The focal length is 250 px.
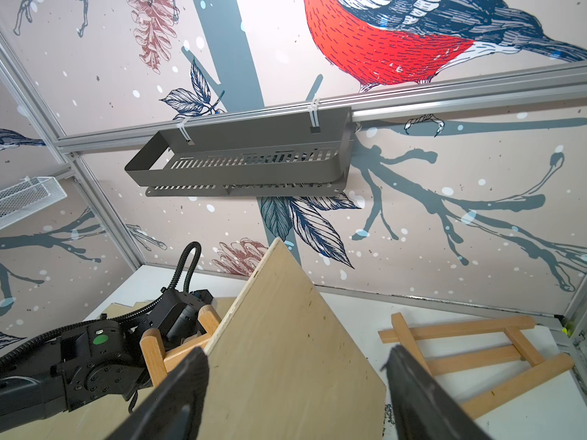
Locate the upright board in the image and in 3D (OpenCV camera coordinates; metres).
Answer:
(282, 305), at (-0.012, 0.087, 0.271)

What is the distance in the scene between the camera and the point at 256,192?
15.35 inches

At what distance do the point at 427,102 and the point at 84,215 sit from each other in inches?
37.34

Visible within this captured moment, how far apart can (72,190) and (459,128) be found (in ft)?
3.232

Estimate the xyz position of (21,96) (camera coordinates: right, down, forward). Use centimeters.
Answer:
(-67.6, -28.5, 62.1)

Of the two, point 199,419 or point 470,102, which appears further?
point 470,102

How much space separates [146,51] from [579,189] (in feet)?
2.617

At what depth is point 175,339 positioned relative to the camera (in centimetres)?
36.4

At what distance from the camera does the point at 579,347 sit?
17.92 inches

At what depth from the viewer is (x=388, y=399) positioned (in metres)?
0.420

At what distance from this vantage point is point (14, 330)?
64.2 centimetres

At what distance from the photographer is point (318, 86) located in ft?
1.413

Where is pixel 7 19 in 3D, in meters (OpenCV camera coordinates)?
(-0.635, -0.415, 0.554)

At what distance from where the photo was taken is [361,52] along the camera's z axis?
1.260 feet

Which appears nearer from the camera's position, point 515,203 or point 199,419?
point 199,419

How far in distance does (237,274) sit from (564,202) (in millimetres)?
756

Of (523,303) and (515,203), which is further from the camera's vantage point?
(523,303)

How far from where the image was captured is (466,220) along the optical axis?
0.462 meters
